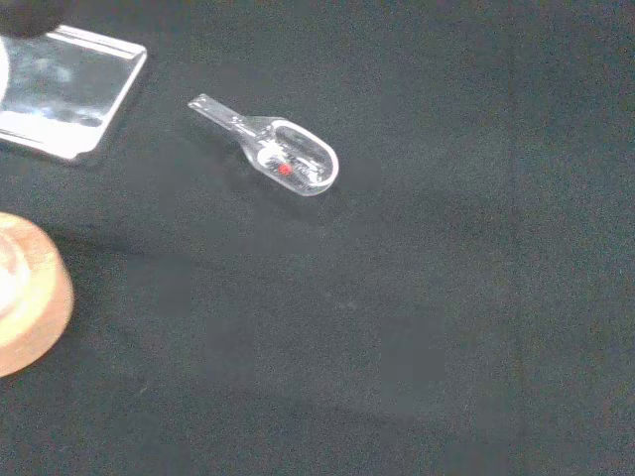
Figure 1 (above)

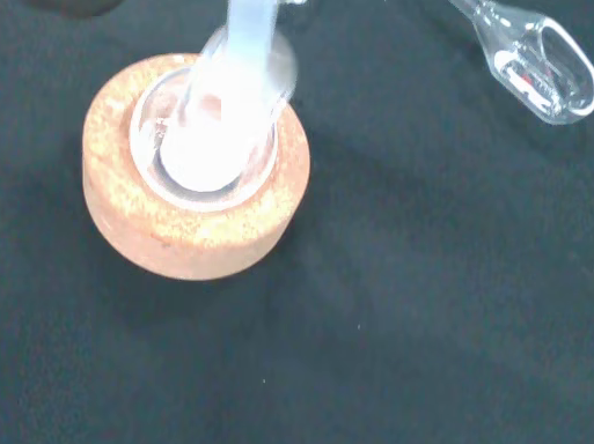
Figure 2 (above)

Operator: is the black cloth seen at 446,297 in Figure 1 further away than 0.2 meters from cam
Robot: Yes.
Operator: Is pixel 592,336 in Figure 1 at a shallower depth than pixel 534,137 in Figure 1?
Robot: Yes.
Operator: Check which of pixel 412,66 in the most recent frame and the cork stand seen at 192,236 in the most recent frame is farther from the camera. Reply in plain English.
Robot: Pixel 412,66 in the most recent frame, it's more distant.
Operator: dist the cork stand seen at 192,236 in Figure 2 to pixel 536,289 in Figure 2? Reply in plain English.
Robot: About 0.150 meters.
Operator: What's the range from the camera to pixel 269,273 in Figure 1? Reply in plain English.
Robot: 0.339 meters, roughly.
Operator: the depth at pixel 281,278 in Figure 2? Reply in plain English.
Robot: About 0.265 meters.
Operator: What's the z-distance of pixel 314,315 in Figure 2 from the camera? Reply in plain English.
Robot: 0.262 meters from the camera.
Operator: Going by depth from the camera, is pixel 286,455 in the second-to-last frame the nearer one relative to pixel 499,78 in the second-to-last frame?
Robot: Yes.
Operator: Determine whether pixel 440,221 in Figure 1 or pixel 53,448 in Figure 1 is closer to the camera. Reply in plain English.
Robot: That would be pixel 53,448 in Figure 1.
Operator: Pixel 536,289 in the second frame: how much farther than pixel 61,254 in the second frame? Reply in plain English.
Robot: It's 0.047 meters deeper.
